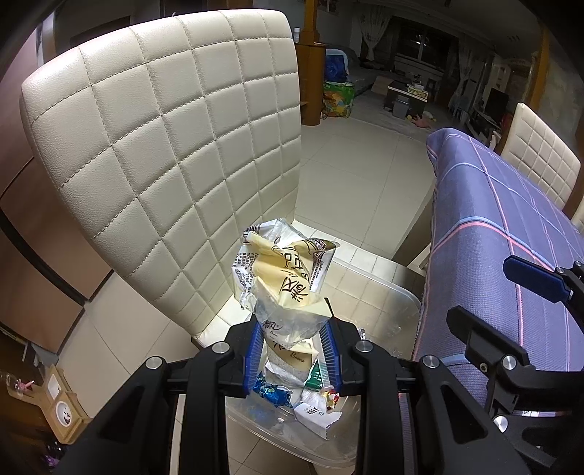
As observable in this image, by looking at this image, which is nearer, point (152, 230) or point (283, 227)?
point (283, 227)

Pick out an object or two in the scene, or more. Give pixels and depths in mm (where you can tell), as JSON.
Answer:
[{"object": "tiled floor", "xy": [365, 175], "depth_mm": 1532}, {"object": "cream quilted chair", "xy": [172, 146], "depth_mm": 201}, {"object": "crumpled snack wrapper", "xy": [283, 289], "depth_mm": 98}, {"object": "clear plastic bin", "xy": [402, 292]}]

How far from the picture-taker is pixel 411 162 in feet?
5.659

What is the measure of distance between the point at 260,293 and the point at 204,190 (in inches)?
8.70

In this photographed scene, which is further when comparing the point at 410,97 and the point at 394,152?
the point at 410,97

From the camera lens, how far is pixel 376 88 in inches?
128.33

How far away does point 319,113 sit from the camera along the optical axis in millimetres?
1971

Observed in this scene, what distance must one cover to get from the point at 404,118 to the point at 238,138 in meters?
3.161

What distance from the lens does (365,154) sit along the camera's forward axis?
1.720 m

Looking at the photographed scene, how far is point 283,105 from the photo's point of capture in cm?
31.4

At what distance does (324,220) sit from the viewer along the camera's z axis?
49.17 inches

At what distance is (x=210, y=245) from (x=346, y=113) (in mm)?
2532

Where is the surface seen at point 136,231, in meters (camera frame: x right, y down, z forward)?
(-0.163, -0.017, 0.193)

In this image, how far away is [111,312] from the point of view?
0.844 meters

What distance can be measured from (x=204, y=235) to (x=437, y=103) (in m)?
5.962

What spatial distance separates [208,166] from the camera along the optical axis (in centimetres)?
26.1

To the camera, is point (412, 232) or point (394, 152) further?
point (394, 152)

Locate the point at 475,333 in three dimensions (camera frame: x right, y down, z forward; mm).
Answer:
(85, 40, 72)
